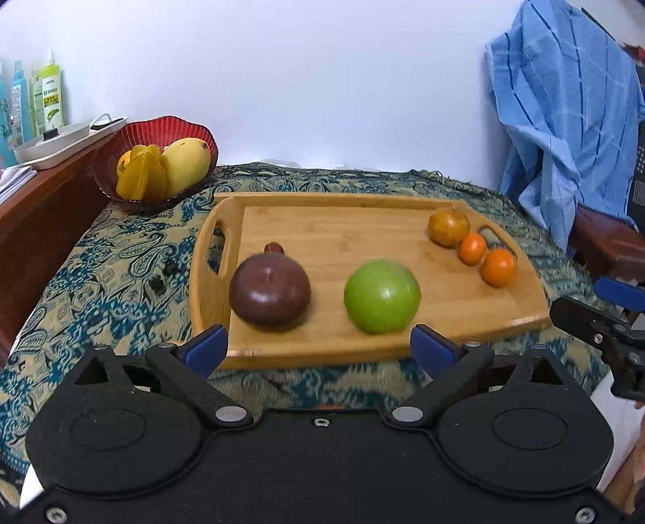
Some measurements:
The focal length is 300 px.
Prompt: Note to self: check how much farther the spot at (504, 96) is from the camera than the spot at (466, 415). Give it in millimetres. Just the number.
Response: 521

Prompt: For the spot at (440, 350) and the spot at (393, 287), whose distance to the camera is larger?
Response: spot at (393, 287)

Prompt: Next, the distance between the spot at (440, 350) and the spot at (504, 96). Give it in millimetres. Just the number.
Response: 764

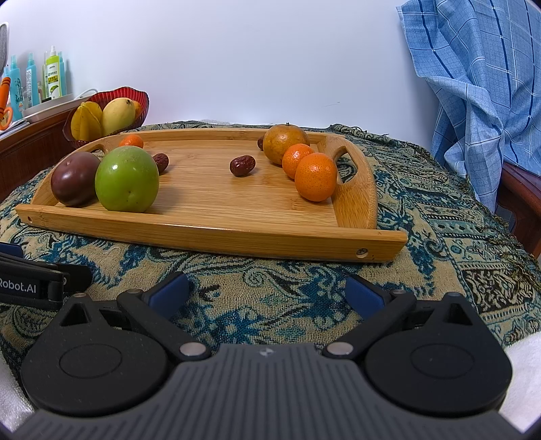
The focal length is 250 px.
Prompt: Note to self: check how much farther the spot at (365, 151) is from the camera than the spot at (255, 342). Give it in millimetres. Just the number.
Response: 274

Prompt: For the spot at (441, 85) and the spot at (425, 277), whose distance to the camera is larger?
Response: spot at (441, 85)

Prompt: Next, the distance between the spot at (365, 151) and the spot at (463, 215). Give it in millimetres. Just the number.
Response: 208

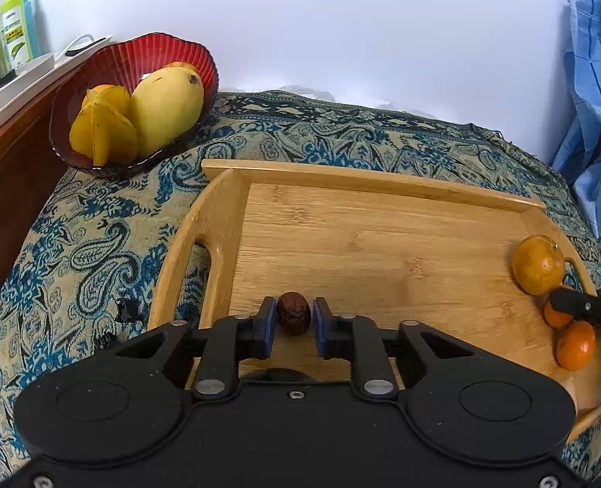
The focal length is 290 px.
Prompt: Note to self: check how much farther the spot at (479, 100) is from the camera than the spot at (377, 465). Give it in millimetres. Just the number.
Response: 405

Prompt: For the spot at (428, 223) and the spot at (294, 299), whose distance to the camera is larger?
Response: spot at (428, 223)

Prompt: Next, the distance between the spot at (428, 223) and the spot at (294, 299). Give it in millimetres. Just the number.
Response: 143

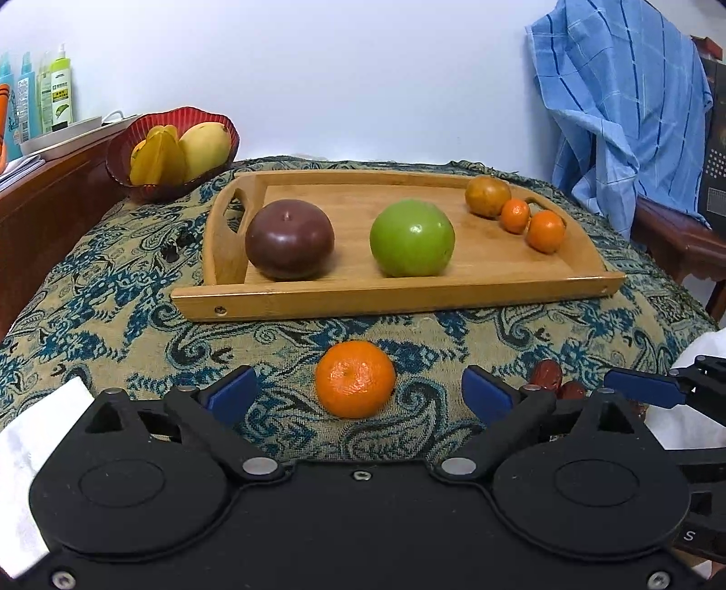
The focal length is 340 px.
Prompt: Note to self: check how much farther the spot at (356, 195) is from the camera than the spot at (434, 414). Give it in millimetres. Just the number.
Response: 214

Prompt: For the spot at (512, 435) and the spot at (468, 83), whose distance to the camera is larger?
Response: spot at (468, 83)

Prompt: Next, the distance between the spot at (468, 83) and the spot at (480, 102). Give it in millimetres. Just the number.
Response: 55

